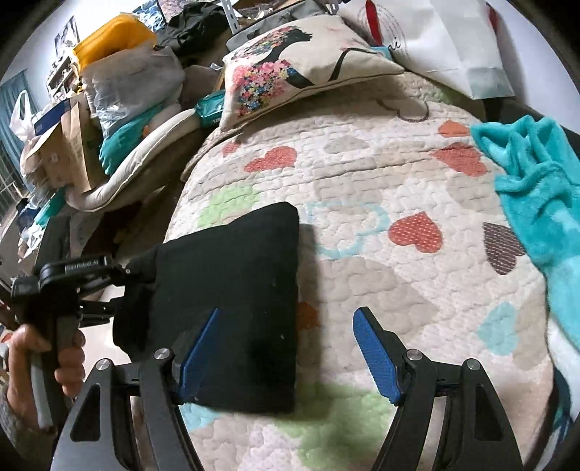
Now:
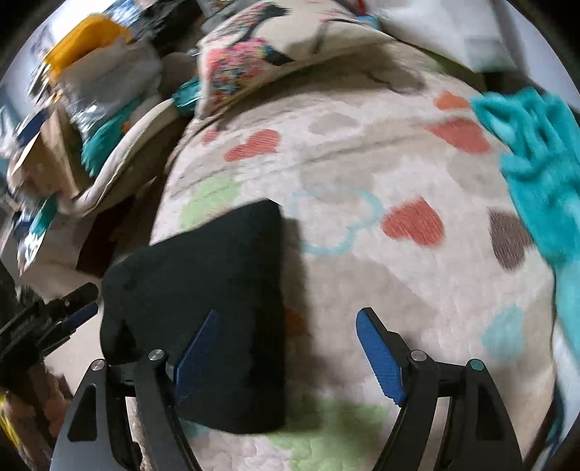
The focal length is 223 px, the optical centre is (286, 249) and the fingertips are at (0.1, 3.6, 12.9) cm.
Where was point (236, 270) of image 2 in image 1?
[253, 267]
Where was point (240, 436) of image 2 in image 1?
[248, 422]
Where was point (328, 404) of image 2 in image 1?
[338, 391]
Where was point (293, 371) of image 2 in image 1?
[306, 359]
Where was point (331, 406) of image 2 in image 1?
[341, 393]
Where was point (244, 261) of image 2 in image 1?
[262, 259]
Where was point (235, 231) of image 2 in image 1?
[255, 231]
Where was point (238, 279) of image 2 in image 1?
[254, 276]
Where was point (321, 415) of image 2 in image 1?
[331, 402]
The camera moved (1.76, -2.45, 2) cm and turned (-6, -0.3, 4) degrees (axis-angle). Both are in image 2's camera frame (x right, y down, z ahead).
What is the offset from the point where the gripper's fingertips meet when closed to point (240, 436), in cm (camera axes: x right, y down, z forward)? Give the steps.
Same point in image 1: (248, 422)
Lens distortion: too large to triangulate
Estimated depth ≈ 13.8 cm
Right of the camera ≈ -4.0 cm
Down from the camera ≈ 16.0 cm
From the fingertips = (right, down, depth) - fingertips = (-4.0, 16.0, 13.8) - (0.1, 3.6, 12.9) = (-4.1, 12.4, 0.9) cm
Is that point where the fingertips would close? no
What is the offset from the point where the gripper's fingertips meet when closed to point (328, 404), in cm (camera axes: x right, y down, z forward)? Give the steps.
Same point in image 1: (338, 391)
Lens distortion: too large to triangulate
Estimated depth ≈ 14.0 cm
Right of the camera ≈ 3.2 cm
Down from the camera ≈ 12.0 cm
From the fingertips = (right, down, depth) - fingertips = (3.2, 12.0, 14.0) - (0.1, 3.6, 12.9) = (3.1, 8.4, 1.1) cm
Is that point where the fingertips would close? no
